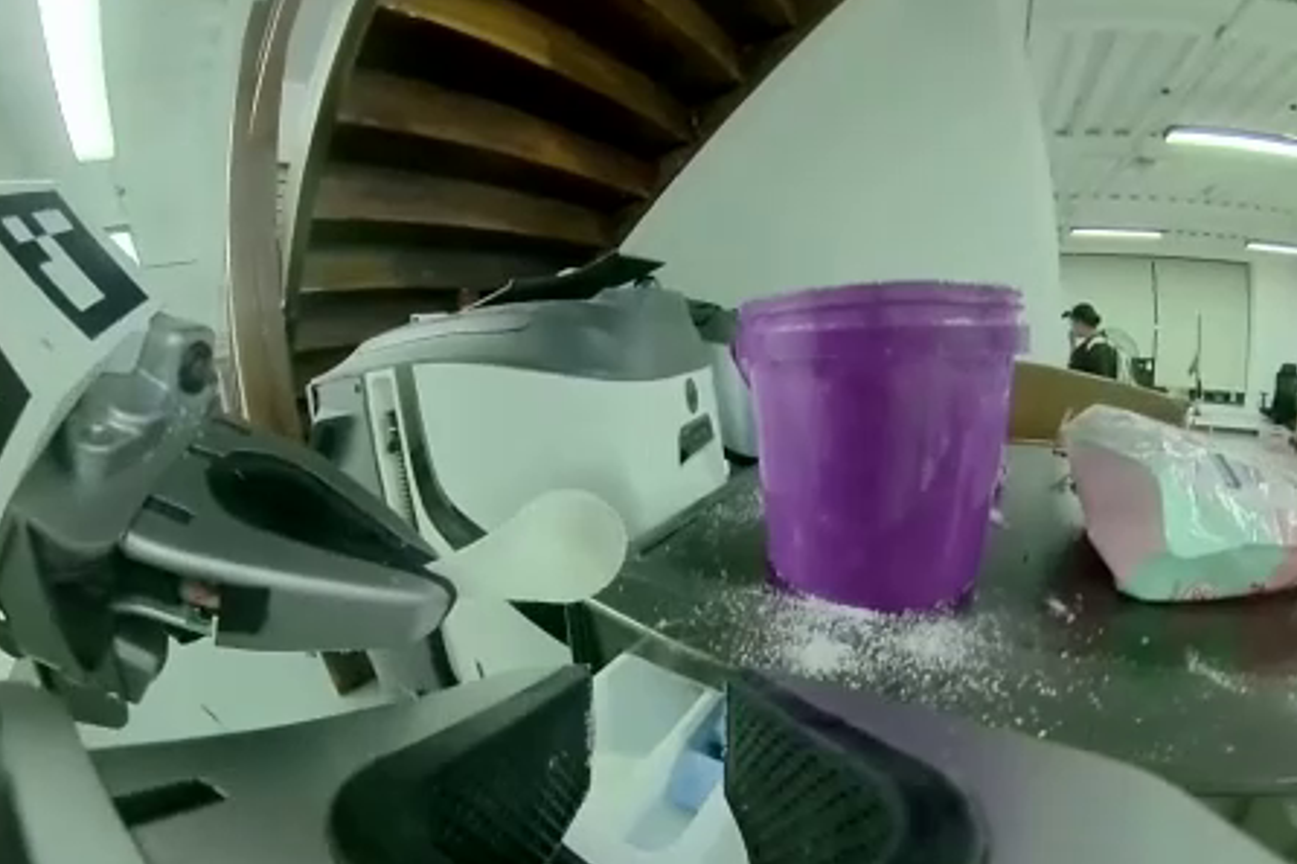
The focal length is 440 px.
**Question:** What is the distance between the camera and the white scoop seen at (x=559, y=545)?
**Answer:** Approx. 16.7 centimeters.

